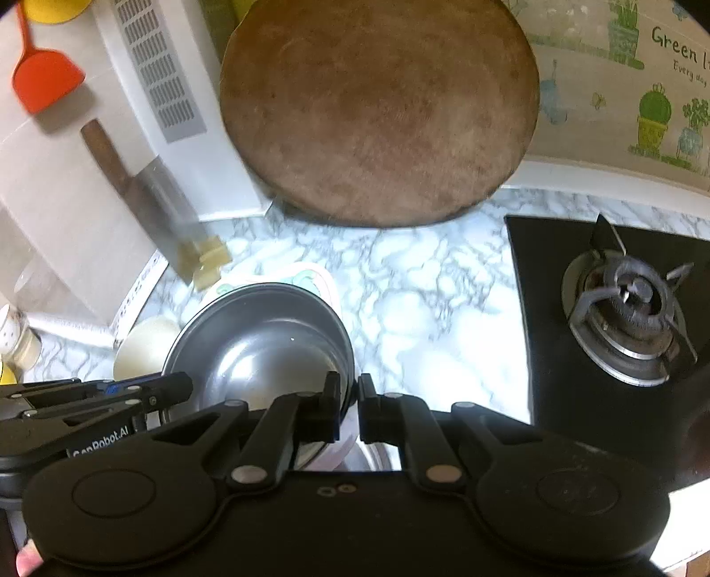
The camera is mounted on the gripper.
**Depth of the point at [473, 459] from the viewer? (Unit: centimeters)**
The distance between the lens and the point at [473, 459] is 6.8 centimeters.

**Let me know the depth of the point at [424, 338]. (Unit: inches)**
The camera is separated from the point at [424, 338] by 14.0 inches.

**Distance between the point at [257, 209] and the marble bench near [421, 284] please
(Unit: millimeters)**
The distance separating the point at [257, 209] and the marble bench near [421, 284] is roughly 272 millimeters.

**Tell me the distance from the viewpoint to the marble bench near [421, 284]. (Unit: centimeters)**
Looking through the camera, the marble bench near [421, 284] is about 40.5 centimeters away.

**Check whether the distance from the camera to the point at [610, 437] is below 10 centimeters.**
Nope.

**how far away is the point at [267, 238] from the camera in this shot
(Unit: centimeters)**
Relative to the camera, the point at [267, 238] sits at a depth of 51.8 centimeters.

